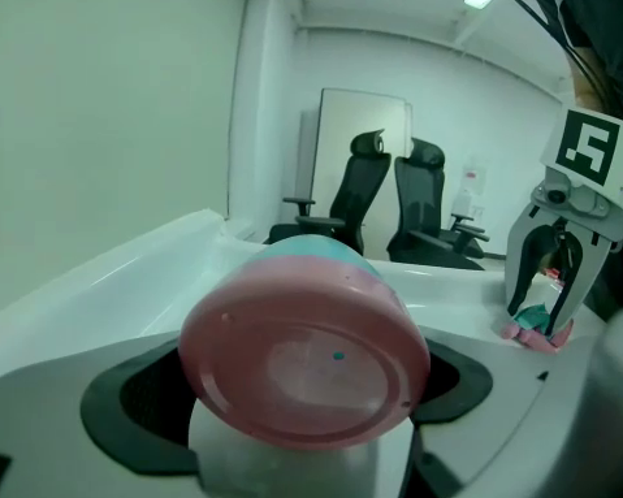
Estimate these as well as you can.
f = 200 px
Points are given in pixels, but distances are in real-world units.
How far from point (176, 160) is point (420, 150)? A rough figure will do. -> 150 cm.
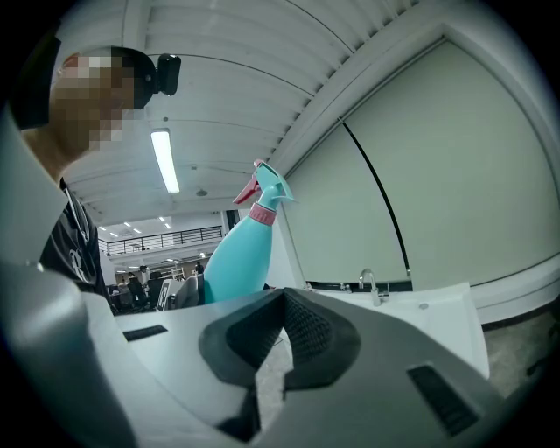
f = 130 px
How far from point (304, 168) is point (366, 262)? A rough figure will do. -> 164 cm.
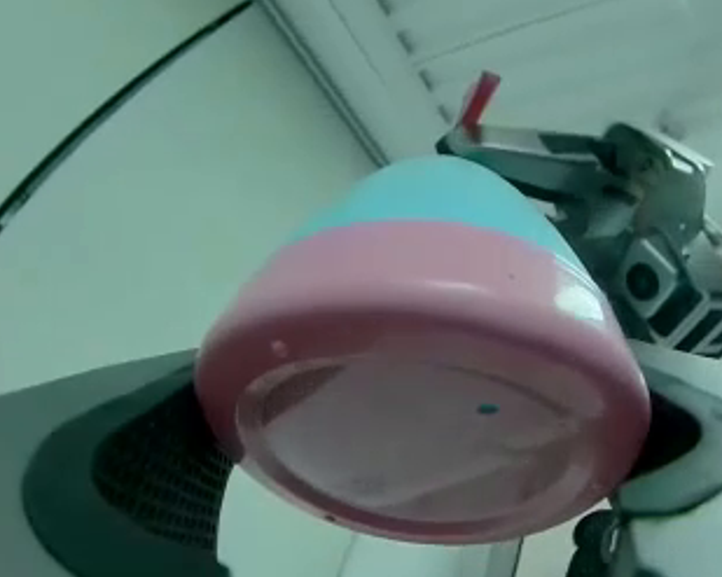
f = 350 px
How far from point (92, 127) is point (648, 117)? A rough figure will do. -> 237 cm.
